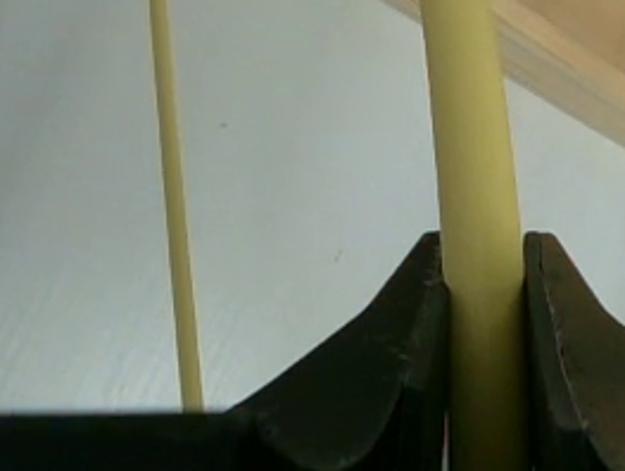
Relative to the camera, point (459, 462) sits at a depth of 11.3 cm.
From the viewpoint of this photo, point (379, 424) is 7.9 cm away.
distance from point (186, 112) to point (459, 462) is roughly 32.2 cm
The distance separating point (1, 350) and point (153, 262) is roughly 6.6 cm.
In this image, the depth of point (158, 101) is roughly 40.1 cm.
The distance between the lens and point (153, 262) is 41.3 cm.
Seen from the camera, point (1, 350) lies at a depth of 38.6 cm.
